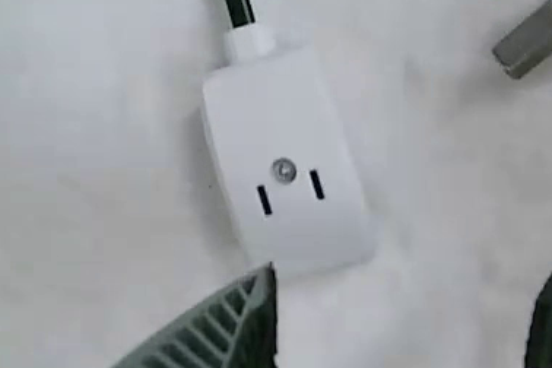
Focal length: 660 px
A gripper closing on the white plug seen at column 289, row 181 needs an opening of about 29mm.
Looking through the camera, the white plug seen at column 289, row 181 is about 147mm away.
